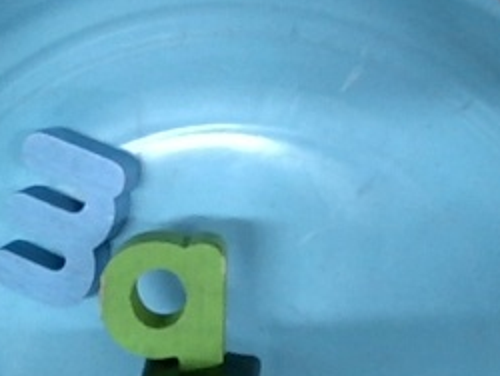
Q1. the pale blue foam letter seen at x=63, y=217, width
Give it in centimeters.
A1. 2.4 cm

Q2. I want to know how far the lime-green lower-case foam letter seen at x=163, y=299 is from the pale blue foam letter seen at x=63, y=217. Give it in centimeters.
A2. 2.8 cm

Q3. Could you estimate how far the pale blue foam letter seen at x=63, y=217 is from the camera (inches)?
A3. 6.5 in

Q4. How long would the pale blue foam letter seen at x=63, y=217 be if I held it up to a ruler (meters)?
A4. 0.038 m

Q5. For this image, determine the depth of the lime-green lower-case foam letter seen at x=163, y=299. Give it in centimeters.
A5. 16.7 cm

